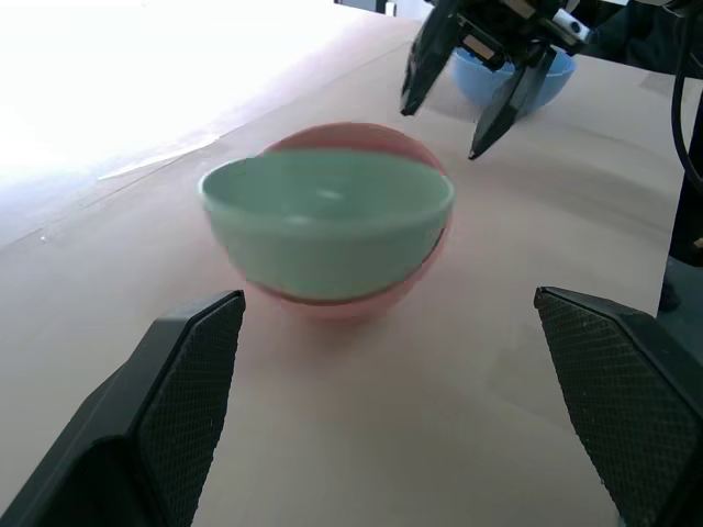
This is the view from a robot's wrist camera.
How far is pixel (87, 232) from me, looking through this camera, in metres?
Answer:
0.312
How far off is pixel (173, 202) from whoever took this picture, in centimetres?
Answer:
33.9
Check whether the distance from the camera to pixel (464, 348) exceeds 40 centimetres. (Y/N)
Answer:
N
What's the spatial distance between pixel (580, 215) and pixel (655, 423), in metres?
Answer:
0.316
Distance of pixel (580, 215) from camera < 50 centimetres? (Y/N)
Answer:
Y
